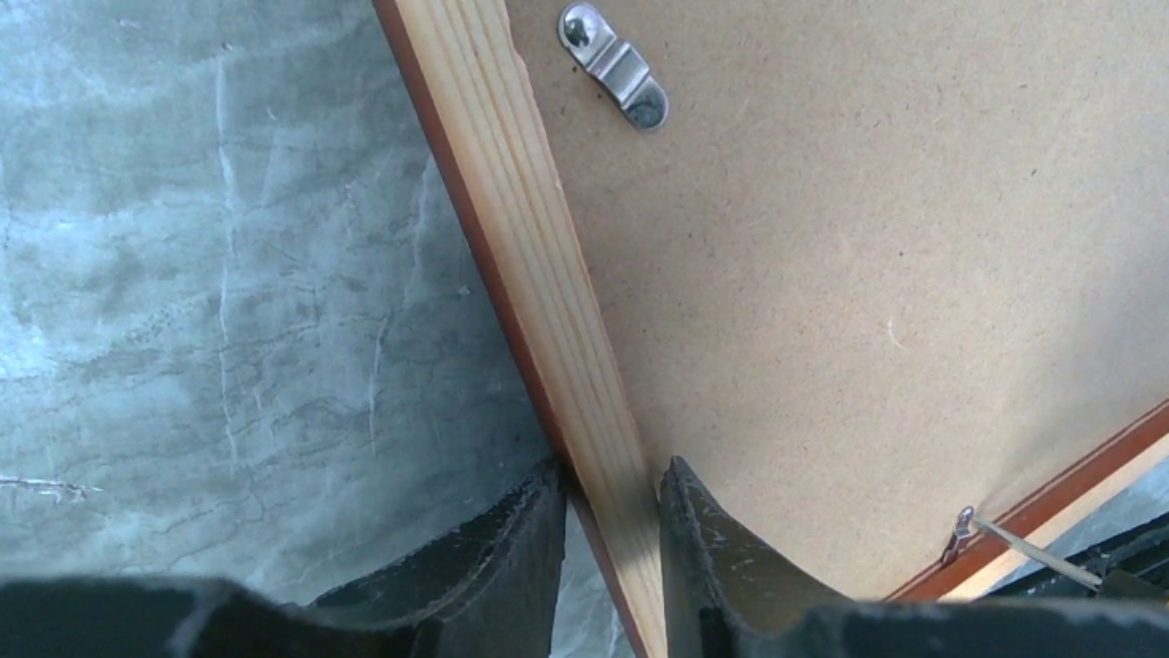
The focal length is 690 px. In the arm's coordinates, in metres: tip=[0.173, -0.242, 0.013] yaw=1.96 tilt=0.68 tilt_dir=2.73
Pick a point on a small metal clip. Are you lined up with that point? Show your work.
Small metal clip: pixel (607, 56)
Going straight down, the gripper lands at: (608, 467)
Error right in the picture ≈ -0.002 m
Error up in the picture ≈ 0.081 m
Picture right, in the arm's axes = (cos(yaw), sin(yaw)) = (cos(1.96), sin(1.96)) = (-0.379, 0.925)
Picture up, in the arm's axes = (-sin(yaw), cos(yaw)) = (-0.925, -0.379)
Move = error right · picture right + error up · picture up = -0.002 · (-0.379, 0.925) + 0.081 · (-0.925, -0.379) = (-0.074, -0.033) m
Target = tip + move = (0.173, -0.242) + (-0.074, -0.033) = (0.099, -0.275) m
Length of the move = √((-0.074)² + (-0.033)²) = 0.081 m
Lined up (within 0.02 m)? 0.081 ≥ 0.02, so no
